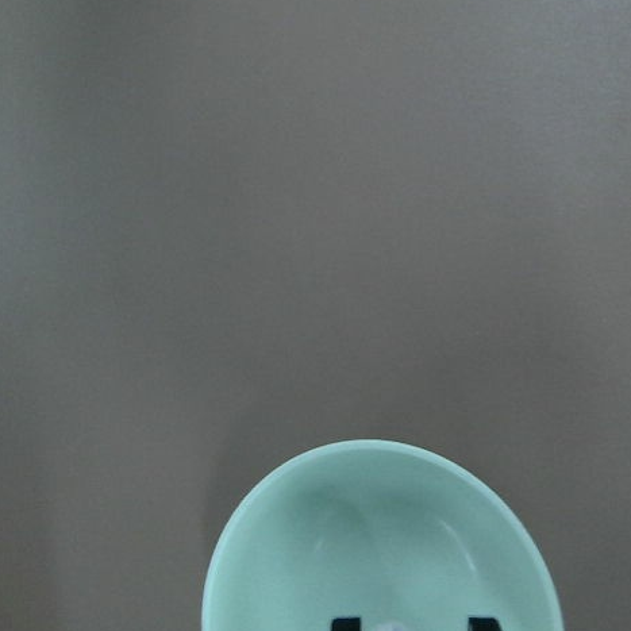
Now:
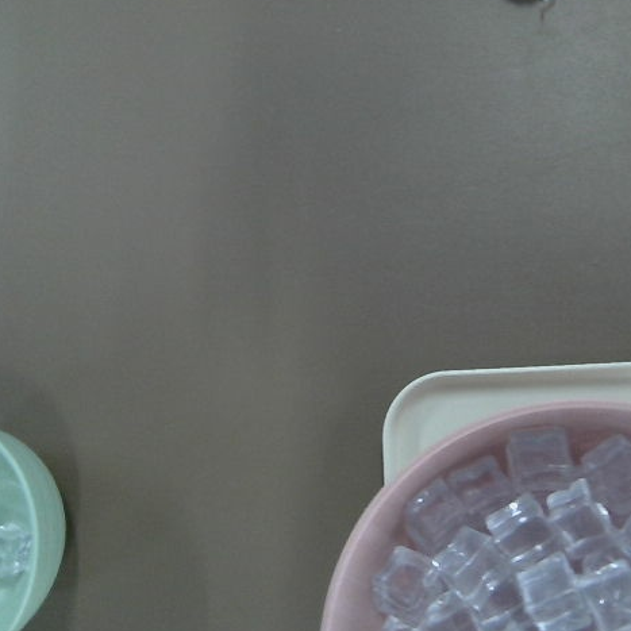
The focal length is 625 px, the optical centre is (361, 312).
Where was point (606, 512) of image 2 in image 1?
out of view
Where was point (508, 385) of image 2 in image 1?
out of view
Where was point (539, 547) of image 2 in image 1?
out of view
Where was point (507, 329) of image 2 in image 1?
out of view
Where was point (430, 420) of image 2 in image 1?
out of view
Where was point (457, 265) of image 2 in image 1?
out of view
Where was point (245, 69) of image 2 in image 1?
out of view
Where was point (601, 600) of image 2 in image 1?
out of view
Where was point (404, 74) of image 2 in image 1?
out of view
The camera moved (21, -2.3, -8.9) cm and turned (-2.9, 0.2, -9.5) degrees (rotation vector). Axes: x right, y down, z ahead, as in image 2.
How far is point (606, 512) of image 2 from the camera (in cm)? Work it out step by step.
Match in image 1: out of view, so can't triangulate
Depth by eye ≈ 26.3 cm
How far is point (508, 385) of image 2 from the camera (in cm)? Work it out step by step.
Match in image 1: out of view, so can't triangulate
Depth by eye ≈ 32.9 cm
